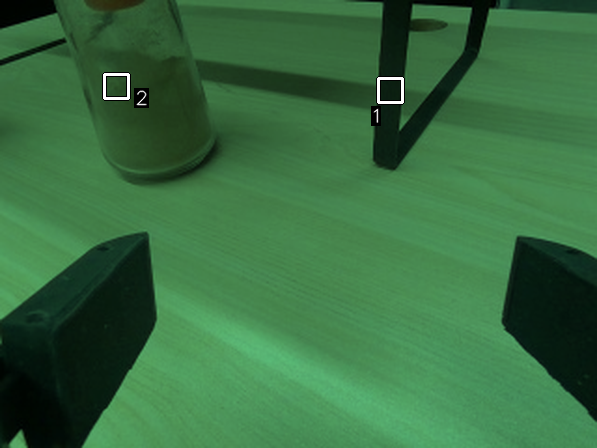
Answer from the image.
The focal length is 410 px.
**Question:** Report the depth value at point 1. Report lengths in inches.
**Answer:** 8.1 inches

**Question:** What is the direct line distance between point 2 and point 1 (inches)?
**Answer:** 5.6 inches

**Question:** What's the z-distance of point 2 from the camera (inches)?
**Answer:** 8.3 inches

